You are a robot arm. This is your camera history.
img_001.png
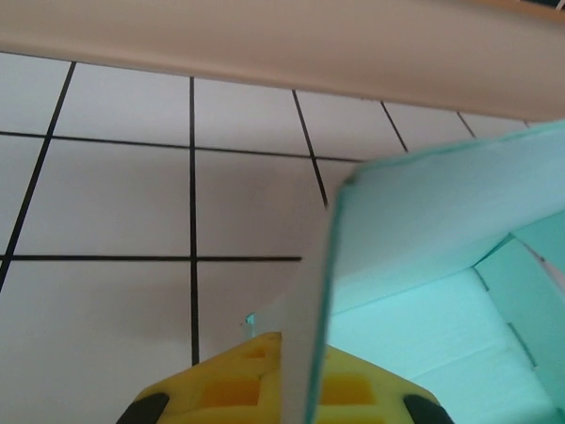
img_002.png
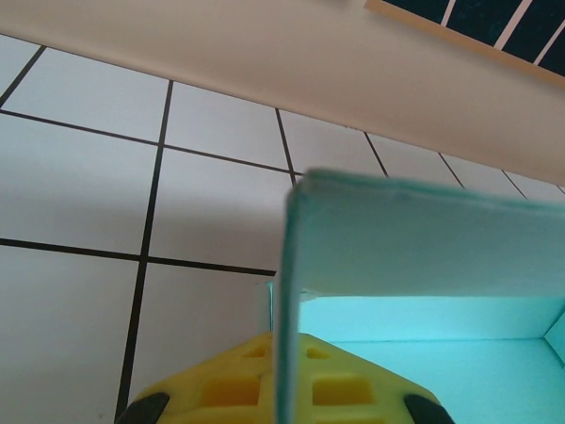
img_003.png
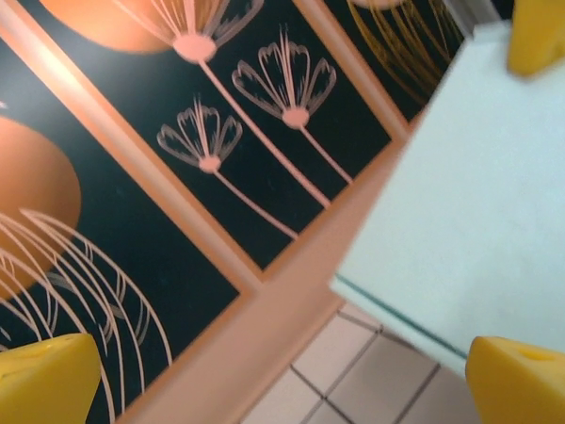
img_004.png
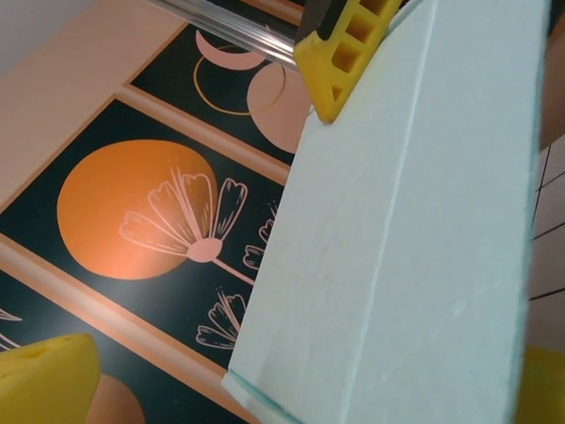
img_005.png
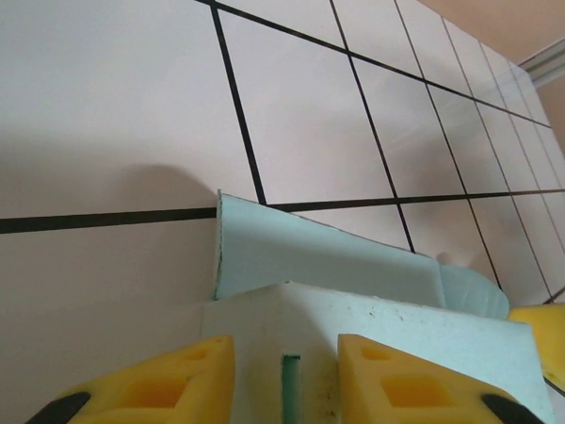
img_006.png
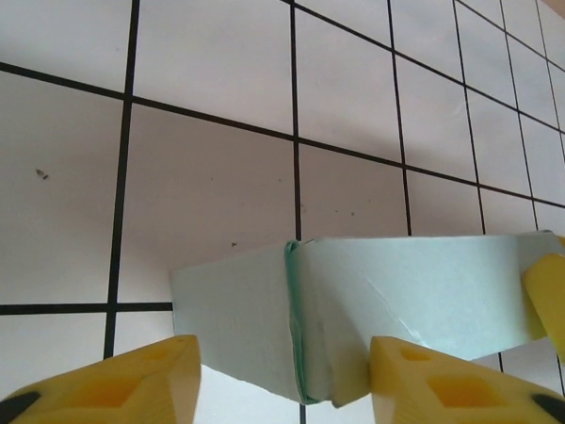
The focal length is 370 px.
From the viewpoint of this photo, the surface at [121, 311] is 0.161 metres away.
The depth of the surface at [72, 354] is 0.148 metres.
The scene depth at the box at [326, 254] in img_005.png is 0.166 metres.
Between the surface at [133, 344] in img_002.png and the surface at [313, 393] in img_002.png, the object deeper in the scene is the surface at [133, 344] in img_002.png.
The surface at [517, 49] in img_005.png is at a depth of 0.553 metres.
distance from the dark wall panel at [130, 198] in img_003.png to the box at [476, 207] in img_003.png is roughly 0.427 metres
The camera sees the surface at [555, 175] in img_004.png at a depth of 0.538 metres.
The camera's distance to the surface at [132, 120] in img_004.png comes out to 0.689 metres.
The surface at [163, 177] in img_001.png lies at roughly 0.262 metres from the camera.
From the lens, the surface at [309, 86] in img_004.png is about 0.172 metres away.
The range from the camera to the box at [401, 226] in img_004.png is 0.088 metres.
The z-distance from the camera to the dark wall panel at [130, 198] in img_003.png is 0.477 metres.
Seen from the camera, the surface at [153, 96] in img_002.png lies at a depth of 0.300 metres.
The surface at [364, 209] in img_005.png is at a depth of 0.195 metres.
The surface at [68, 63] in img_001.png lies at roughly 0.316 metres from the camera.
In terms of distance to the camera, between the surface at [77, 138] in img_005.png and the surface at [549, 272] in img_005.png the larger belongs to the surface at [549, 272] in img_005.png.
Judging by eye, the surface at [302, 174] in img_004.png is 0.179 metres from the camera.
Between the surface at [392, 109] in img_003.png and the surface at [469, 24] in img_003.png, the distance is 0.229 metres.
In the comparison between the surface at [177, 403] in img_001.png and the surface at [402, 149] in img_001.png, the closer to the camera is the surface at [177, 403] in img_001.png.
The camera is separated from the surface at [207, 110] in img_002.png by 0.315 metres.
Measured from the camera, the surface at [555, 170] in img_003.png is 0.136 metres away.
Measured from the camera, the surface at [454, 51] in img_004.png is 0.096 metres away.
